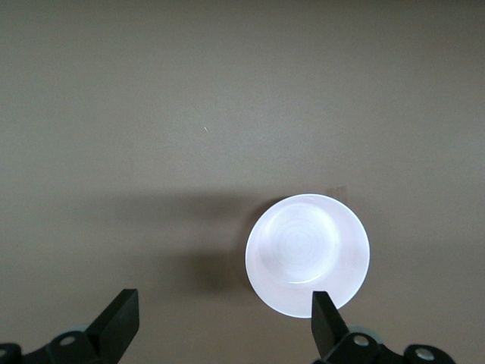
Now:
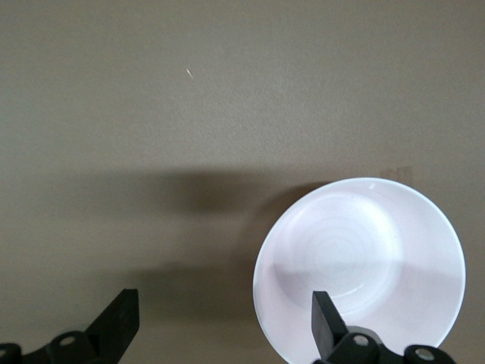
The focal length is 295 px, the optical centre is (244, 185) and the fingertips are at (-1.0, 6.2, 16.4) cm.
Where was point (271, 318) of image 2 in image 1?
[260, 285]
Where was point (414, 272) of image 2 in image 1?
[346, 253]
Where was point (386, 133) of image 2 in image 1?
[330, 165]
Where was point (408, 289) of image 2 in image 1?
[343, 263]
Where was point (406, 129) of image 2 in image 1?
[342, 162]
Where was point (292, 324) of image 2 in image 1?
[274, 289]
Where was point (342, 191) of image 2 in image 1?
[300, 202]
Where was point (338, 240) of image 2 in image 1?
[300, 233]
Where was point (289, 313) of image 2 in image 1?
[269, 280]
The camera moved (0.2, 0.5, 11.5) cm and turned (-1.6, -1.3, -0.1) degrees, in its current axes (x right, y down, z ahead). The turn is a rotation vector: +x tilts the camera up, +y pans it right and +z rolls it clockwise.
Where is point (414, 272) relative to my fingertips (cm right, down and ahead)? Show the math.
Match in image 1: (346, 253)
Lens distortion: small
With the camera's turn undone = (346, 253) rotated by (1.6, 1.3, 0.1) degrees = (353, 245)
Parallax in x = 353 - 414 = -61 px
Pixels from centre = 353 - 244 = 109 px
Depth = (focal length * move right - pixels from centre * move ahead) / parallax = (295 * 0.2 - 109 * 11.5) / (-61) = (59 - 1253.5) / (-61) = -1194.5 / (-61) = 19.6 cm
Right of the camera = (x - centre x) * depth / focal length = (414 - 244) * 19.6 / 295 = 11.3 cm
Down from the camera = (y - centre y) * depth / focal length = (272 - 185) * 19.6 / 295 = 5.8 cm
From the fingertips = (right, down, depth) - fingertips = (11.3, 5.8, 19.6) - (-1.0, 6.2, 16.4) = (12.3, -0.4, 3.2) cm
Between the fingers? no
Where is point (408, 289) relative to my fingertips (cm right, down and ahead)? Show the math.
Match in image 1: (343, 263)
Lens distortion: small
With the camera's turn undone = (343, 263) rotated by (1.6, 1.3, 0.1) degrees = (350, 255)
Parallax in x = 350 - 408 = -58 px
Pixels from centre = 350 - 244 = 106 px
Depth = (focal length * move right - pixels from centre * move ahead) / parallax = (295 * 0.2 - 106 * 11.5) / (-58) = (59 - 1219) / (-58) = -1160 / (-58) = 20.0 cm
Right of the camera ~ 11.3 cm
Down from the camera ~ 7.1 cm
From the fingertips = (right, down, depth) - fingertips = (11.3, 7.1, 20.0) - (-1.0, 6.2, 16.4) = (12.3, 0.9, 3.6) cm
Between the fingers? no
